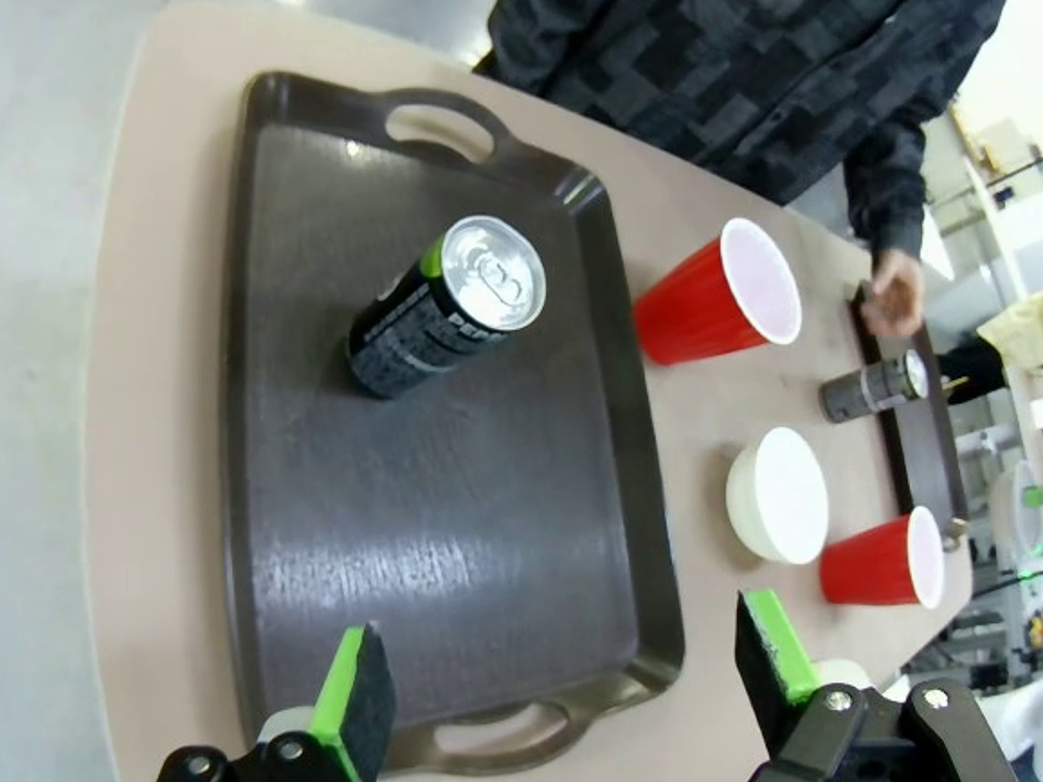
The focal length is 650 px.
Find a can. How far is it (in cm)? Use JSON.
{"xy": [445, 307], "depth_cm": 26.5}
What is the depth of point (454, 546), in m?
0.362
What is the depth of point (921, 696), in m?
0.077
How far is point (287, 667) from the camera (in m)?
0.289
